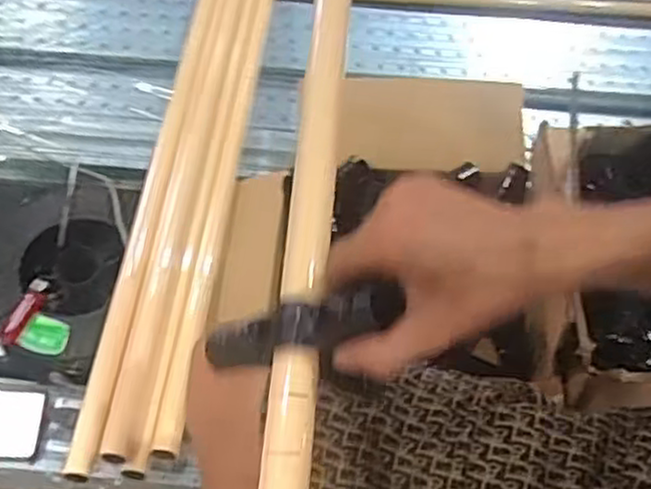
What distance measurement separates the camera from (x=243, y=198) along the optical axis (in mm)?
1006

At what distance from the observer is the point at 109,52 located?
3.993 feet

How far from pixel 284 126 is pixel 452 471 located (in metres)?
0.771

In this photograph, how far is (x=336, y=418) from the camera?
0.509 metres

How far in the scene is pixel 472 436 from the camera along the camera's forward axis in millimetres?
501

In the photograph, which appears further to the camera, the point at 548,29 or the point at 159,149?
the point at 548,29

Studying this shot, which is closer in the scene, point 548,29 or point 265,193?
point 265,193

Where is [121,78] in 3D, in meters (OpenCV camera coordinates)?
(-0.326, -0.265, 1.181)

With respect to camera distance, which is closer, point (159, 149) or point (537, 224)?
point (537, 224)

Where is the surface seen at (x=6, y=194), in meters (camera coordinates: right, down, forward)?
(-0.451, -0.070, 1.045)

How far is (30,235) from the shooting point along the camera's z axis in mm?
927

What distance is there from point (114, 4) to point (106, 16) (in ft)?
0.100

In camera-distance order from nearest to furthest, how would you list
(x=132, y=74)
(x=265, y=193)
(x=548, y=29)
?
(x=265, y=193)
(x=132, y=74)
(x=548, y=29)

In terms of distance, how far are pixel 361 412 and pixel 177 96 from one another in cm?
77.1

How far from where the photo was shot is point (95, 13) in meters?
1.253

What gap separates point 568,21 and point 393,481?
1.117 meters

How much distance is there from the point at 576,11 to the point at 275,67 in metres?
0.616

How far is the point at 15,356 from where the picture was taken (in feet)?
3.051

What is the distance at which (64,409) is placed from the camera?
0.842 m

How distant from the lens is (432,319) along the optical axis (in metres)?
0.380

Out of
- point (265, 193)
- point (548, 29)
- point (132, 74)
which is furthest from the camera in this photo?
point (548, 29)

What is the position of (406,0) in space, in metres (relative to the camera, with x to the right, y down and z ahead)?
(0.156, -0.470, 1.436)

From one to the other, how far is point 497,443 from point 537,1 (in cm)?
113.6
